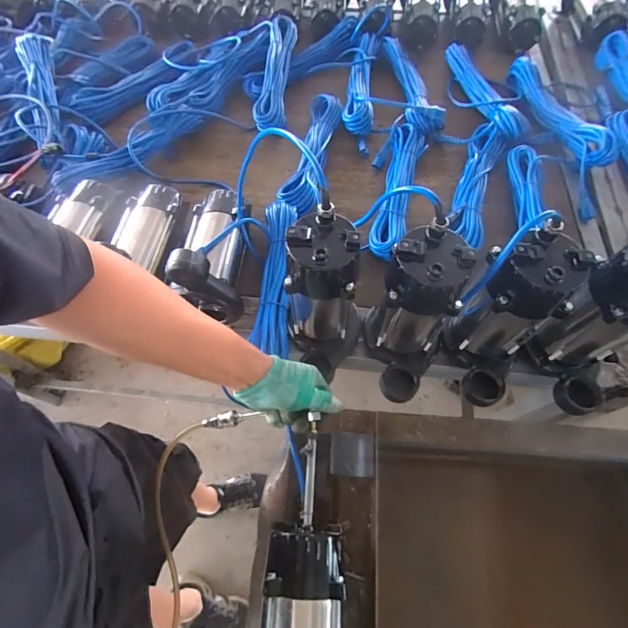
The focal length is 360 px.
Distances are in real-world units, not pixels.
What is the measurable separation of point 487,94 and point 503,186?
10.35 inches

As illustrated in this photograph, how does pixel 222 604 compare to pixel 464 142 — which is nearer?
pixel 464 142

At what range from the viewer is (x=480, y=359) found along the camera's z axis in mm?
566

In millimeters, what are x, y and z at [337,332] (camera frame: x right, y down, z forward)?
(37, 29, 571)

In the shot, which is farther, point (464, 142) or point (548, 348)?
point (464, 142)

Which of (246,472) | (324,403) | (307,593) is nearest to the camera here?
(307,593)

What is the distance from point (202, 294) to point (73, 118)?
2.067 feet

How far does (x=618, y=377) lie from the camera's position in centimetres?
57.0

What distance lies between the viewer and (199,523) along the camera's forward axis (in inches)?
45.46

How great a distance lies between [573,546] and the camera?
0.626 m

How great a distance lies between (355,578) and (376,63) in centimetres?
105.8

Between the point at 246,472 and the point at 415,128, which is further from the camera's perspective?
the point at 246,472

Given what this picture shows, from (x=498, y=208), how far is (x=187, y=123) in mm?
719

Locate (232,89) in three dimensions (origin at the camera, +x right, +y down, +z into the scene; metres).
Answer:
(-0.203, -0.557, 0.901)

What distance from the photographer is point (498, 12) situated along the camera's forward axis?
1023 mm

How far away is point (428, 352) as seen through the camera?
56.0 centimetres

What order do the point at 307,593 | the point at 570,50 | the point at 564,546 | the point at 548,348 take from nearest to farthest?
1. the point at 307,593
2. the point at 548,348
3. the point at 564,546
4. the point at 570,50

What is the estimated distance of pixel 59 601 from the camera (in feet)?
0.910

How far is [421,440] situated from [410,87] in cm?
80.4

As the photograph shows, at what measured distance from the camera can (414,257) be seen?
0.407 m

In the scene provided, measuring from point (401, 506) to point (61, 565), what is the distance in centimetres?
63.4

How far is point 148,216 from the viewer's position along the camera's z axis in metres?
0.642

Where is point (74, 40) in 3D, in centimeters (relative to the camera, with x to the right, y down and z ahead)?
(-65.4, -74.7, 99.2)
